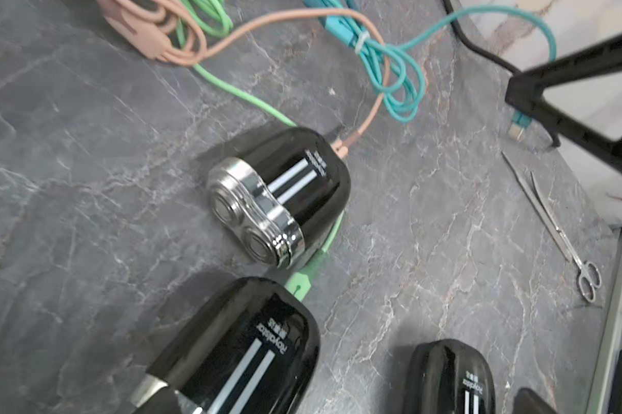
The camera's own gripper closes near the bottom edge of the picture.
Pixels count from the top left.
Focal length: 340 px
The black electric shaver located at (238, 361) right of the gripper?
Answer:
No.
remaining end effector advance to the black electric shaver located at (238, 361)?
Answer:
1.1 in along the approach axis.
